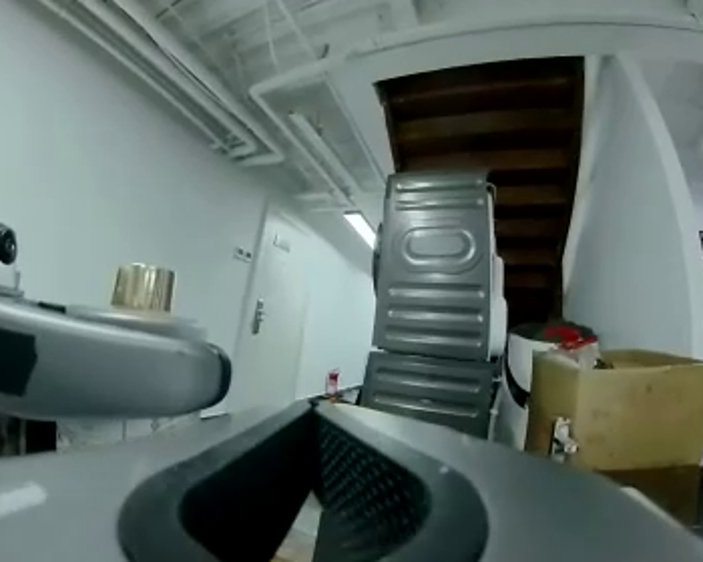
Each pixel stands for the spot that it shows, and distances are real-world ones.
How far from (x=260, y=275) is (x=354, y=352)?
2.495 metres

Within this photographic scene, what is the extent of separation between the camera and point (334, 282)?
400.3cm

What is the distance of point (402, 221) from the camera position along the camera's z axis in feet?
4.325

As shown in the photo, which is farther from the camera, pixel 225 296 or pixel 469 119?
pixel 225 296

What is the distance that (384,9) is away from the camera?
126.7 cm

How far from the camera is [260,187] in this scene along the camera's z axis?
2.604 m

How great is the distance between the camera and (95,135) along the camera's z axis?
124.0cm

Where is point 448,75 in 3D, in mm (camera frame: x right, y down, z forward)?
(620, -1236, 1591)

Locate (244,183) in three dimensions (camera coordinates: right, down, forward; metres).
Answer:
(-0.916, -0.836, 2.415)

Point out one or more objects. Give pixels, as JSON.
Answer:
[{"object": "cardboard box", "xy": [623, 414]}]

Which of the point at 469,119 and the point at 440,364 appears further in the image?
the point at 469,119

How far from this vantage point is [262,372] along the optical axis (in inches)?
109.61

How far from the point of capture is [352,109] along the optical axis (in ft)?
5.833

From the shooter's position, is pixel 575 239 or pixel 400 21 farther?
pixel 575 239

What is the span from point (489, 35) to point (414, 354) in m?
1.509

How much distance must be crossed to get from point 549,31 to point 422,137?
960 mm

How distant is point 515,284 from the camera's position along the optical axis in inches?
96.46

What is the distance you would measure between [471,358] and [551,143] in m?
1.549
